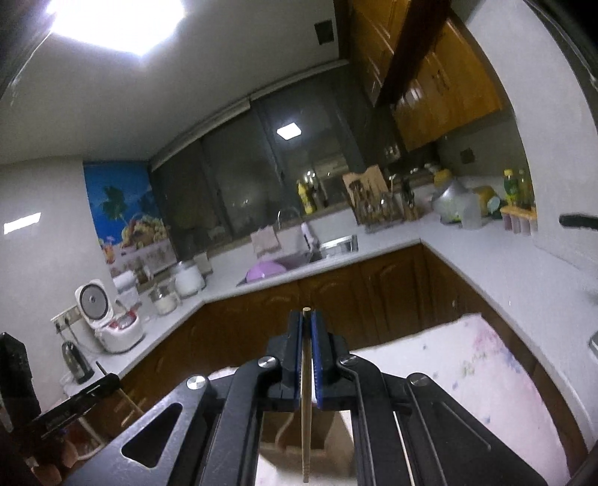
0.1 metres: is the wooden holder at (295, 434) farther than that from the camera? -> Yes
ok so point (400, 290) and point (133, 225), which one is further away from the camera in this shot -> Point (133, 225)
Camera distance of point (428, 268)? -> 1.13 metres
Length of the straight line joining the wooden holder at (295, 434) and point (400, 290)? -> 1.10 metres
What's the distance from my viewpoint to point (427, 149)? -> 1.54 metres
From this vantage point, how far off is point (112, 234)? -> 1.47 metres
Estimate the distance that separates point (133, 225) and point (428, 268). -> 2.39 metres
